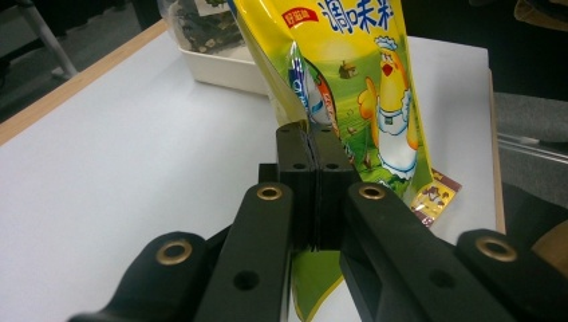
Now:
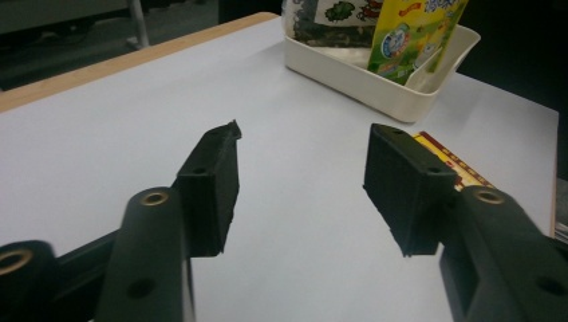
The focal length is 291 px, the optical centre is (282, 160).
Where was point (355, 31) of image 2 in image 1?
hidden
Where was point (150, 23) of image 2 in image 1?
[72, 47]
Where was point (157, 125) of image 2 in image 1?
[56, 200]
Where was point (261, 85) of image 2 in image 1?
[171, 110]
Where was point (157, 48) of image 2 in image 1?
[49, 99]
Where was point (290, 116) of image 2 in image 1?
[206, 140]
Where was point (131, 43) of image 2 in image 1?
[58, 74]
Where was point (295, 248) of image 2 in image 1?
hidden
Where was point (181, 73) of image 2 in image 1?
[78, 123]
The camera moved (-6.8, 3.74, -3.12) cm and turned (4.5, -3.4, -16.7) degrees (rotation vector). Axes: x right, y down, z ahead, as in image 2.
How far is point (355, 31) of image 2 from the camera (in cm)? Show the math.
Match in image 1: hidden, so can't triangulate
Depth ~ 39.2 cm
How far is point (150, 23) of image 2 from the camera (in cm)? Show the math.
Match in image 1: (72, 47)
Lens distortion: small
With the camera's turn undone = (72, 47) rotated by (-4.5, 3.4, 16.7) degrees = (138, 27)
Parallax in x = 138 - 150 = -12 px
Pixels from centre = 138 - 282 = -144 px
Depth = (focal length * move right - pixels from centre * move ahead) / parallax = (291 * (-6.8) - (-144) * (-3.12)) / (-12) = (-1978.8 - 449.28) / (-12) = -2428.08 / (-12) = 202.3 cm
